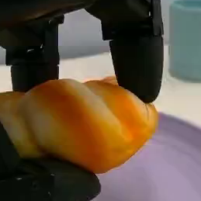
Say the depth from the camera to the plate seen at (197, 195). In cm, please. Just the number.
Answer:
22.0
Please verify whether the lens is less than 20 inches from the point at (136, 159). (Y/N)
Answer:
Y
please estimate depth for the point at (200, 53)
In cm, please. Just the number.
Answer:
36.4
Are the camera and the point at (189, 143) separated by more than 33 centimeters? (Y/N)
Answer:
N
